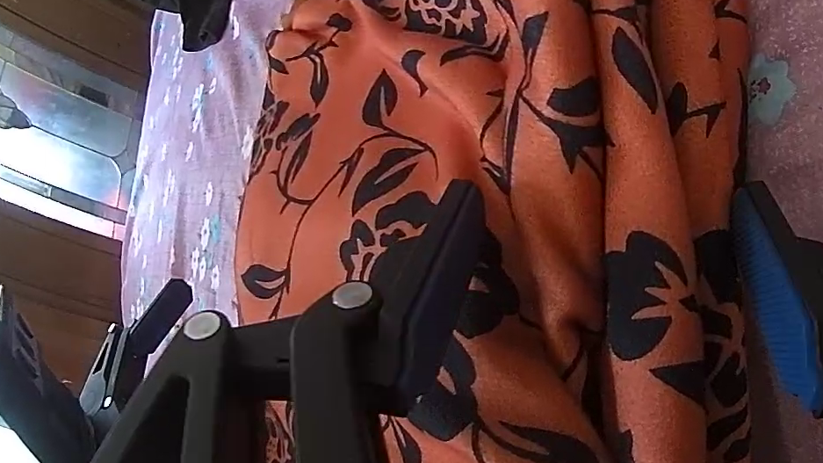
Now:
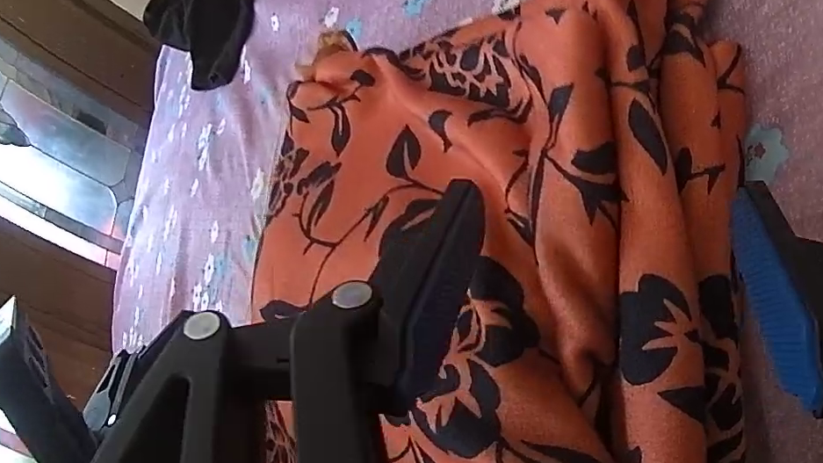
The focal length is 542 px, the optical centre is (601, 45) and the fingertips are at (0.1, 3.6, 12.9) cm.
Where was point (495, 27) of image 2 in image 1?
out of view
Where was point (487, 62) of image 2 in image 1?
out of view
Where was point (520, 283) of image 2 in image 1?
[496, 239]
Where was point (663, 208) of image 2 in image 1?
[654, 153]
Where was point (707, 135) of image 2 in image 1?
[704, 68]
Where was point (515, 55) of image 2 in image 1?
out of view
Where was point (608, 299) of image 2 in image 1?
[593, 257]
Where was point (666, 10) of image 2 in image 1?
out of view
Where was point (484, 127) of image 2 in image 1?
[458, 66]
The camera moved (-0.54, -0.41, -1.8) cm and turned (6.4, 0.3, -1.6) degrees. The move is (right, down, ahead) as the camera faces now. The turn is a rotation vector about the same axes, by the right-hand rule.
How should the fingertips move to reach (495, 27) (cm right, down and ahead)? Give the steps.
Same point in image 1: out of view, so can't triangulate
Depth: about 20.0 cm
Right of the camera = (x - centre x) * depth / focal length = (495 - 601) * 20.0 / 542 = -3.9 cm
Down from the camera = (y - centre y) * depth / focal length = (27 - 45) * 20.0 / 542 = -0.7 cm
From the fingertips = (right, down, depth) - fingertips = (-3.9, -0.7, 20.0) - (0.1, 3.6, 12.9) = (-4.0, -4.3, 7.1) cm
Between the fingers? no
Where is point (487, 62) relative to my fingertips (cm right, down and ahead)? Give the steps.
Same point in image 1: out of view, so can't triangulate
Depth: about 19.4 cm
Right of the camera = (x - centre x) * depth / focal length = (487 - 601) * 19.4 / 542 = -4.1 cm
Down from the camera = (y - centre y) * depth / focal length = (62 - 45) * 19.4 / 542 = 0.6 cm
From the fingertips = (right, down, depth) - fingertips = (-4.1, 0.6, 19.4) - (0.1, 3.6, 12.9) = (-4.2, -3.0, 6.5) cm
Between the fingers? no
